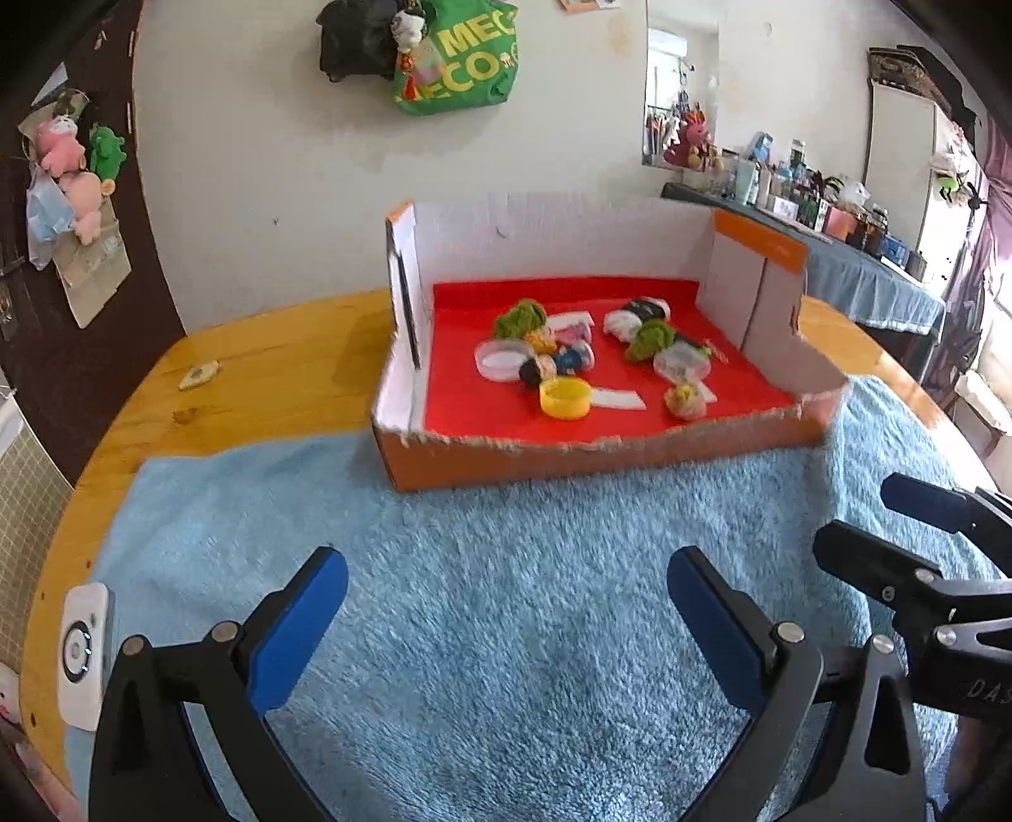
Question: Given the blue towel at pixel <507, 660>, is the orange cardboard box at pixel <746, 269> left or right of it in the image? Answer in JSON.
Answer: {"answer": "right"}

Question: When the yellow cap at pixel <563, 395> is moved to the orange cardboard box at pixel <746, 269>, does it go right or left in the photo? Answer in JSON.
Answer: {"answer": "right"}

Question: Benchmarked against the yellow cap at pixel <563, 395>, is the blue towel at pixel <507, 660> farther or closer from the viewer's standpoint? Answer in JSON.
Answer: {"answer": "closer"}

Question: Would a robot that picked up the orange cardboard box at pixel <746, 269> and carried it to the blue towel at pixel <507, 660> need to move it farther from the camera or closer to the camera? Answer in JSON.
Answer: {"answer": "closer"}

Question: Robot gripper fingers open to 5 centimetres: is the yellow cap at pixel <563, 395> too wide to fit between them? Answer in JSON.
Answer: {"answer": false}

